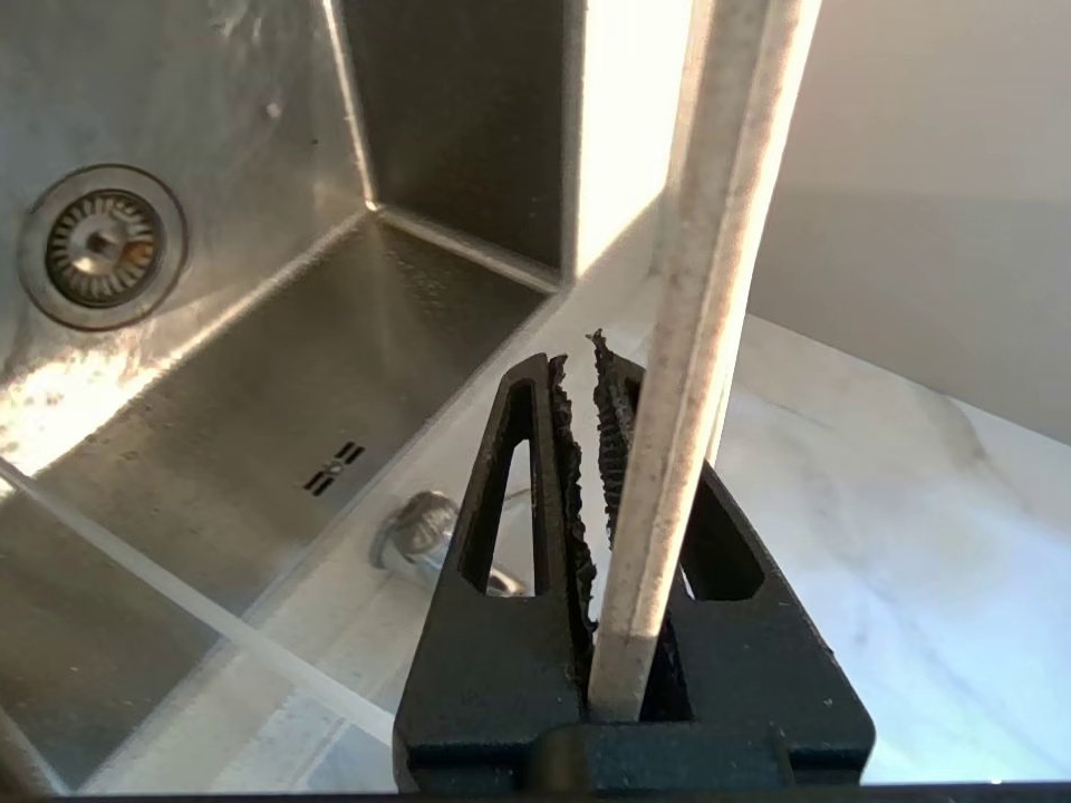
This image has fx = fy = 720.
Does a 5.2 centimetres opening suffice to grasp the sink drain across its width?
No.

depth of the sink drain
Report lengths in cm. Digits only.
47.8

